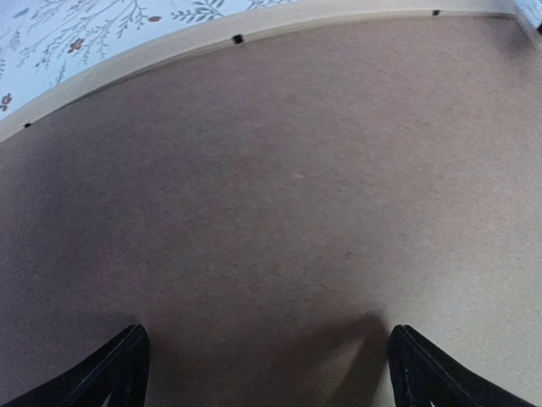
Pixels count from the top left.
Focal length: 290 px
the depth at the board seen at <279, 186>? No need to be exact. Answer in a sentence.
Measured from the camera, the board seen at <279, 186> is 13 cm away.
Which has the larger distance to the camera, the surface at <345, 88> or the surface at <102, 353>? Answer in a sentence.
Measured from the camera, the farther of the surface at <345, 88> and the surface at <102, 353> is the surface at <345, 88>.
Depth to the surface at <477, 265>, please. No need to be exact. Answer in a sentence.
The distance from the camera to the surface at <477, 265> comes out to 12 cm.
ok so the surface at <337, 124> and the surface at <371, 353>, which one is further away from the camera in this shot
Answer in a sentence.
Seen from the camera, of the surface at <337, 124> and the surface at <371, 353> the further one is the surface at <337, 124>.
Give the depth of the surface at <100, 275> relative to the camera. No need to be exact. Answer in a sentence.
The depth at the surface at <100, 275> is 12 cm.
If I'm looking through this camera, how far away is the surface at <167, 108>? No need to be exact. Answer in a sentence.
From the viewpoint of this photo, the surface at <167, 108> is 14 cm away.
